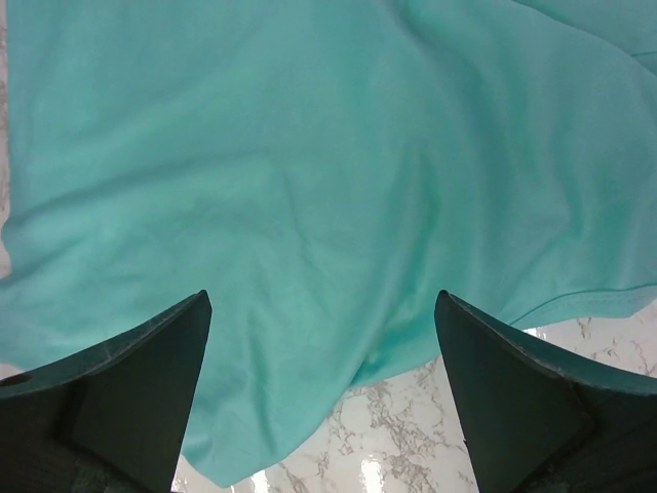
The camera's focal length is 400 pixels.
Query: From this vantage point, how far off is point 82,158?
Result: 35 centimeters
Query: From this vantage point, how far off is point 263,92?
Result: 28 centimeters
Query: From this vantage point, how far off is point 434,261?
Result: 26 centimeters
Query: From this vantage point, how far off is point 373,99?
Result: 26 centimeters
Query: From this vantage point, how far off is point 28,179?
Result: 38 centimeters
